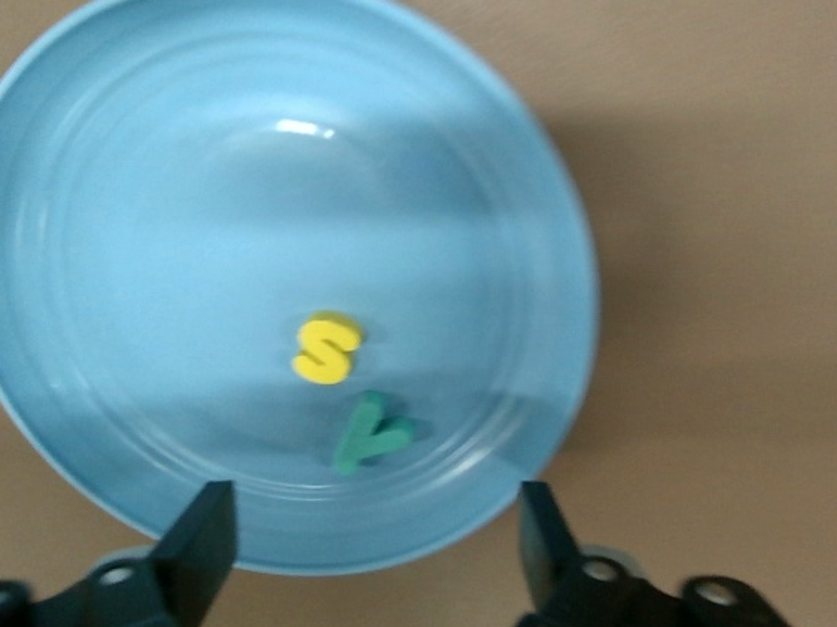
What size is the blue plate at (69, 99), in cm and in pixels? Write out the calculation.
Physical size: about 19.3 cm
Opposite edges: (41, 37), (508, 504)
Size in the image = sqrt((508 - 41)^2 + (504 - 37)^2) = 660 px
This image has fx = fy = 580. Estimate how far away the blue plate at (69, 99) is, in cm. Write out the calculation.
Depth = focal length * physical size / size in the image = 580 * 19.3 / 660 = 17.0 cm
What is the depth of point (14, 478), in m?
0.23
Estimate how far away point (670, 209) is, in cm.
18.4
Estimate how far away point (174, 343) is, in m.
0.20
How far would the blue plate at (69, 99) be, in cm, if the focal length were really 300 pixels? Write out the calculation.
Depth = focal length * physical size / size in the image = 300 * 19.3 / 660 = 8.8 cm
